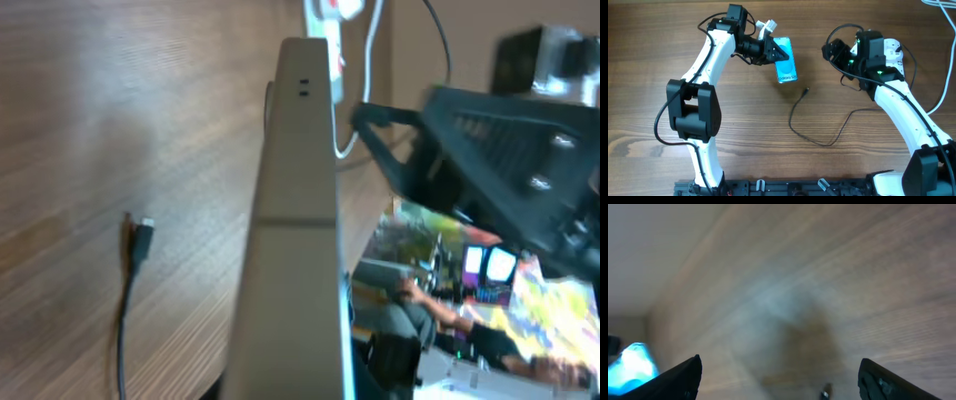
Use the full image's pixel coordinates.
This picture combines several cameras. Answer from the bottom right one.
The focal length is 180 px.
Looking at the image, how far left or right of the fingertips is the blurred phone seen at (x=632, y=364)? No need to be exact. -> 12 centimetres to the left.
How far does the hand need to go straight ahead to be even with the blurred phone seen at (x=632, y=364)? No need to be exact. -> 4 centimetres.
